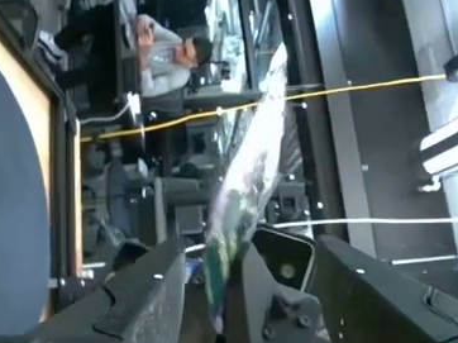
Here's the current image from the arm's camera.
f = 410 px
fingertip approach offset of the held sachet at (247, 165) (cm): 3.9
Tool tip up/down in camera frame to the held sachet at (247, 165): up
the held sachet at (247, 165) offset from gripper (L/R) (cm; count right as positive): 0.6
